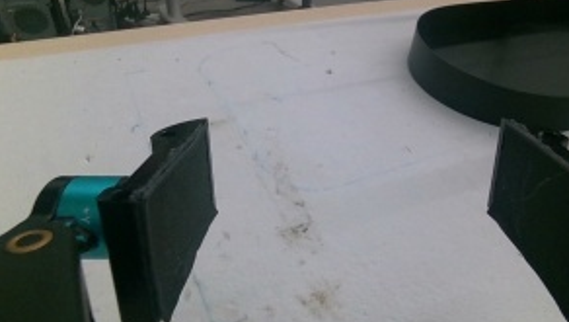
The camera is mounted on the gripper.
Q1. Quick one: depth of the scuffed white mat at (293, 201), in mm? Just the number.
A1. 227

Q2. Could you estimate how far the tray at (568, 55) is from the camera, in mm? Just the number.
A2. 377

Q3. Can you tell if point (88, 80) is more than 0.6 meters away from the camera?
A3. No.

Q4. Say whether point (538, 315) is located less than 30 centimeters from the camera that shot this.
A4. Yes.

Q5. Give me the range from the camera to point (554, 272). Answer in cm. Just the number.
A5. 8.1

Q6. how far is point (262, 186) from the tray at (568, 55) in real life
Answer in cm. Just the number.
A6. 33.5

